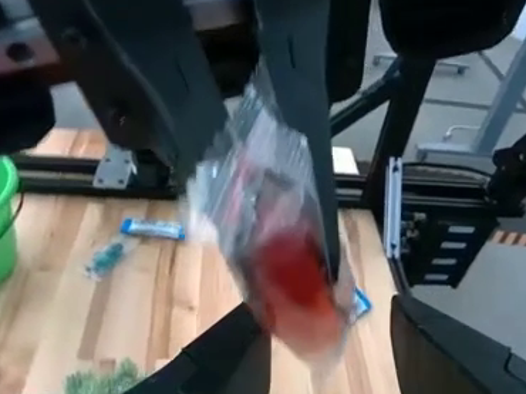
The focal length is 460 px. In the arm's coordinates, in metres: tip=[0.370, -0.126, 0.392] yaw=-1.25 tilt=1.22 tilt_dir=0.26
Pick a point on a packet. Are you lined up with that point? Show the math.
Packet: pixel (286, 263)
Spot straight below the gripper: below the picture
Error right in the picture ≈ -0.016 m
Error up in the picture ≈ -0.014 m (measured parallel to the ground, though from here the point appears above the landing spot)
Picture right, in the arm's axes = (cos(yaw), sin(yaw)) = (cos(-1.25), sin(-1.25)) = (0.315, -0.949)
Picture up, in the arm's axes = (-sin(yaw), cos(yaw)) = (0.949, 0.315)
Move = error right × picture right + error up × picture up = -0.016 × (0.315, -0.949) + (-0.014) × (0.949, 0.315) = (-0.018, 0.011) m
Target = tip + move = (0.370, -0.126) + (-0.018, 0.011) = (0.352, -0.115) m
Length of the move = √((-0.018)² + 0.011²) = 0.021 m
Lined up (within 0.02 m)? 0.021 ≥ 0.02, so no
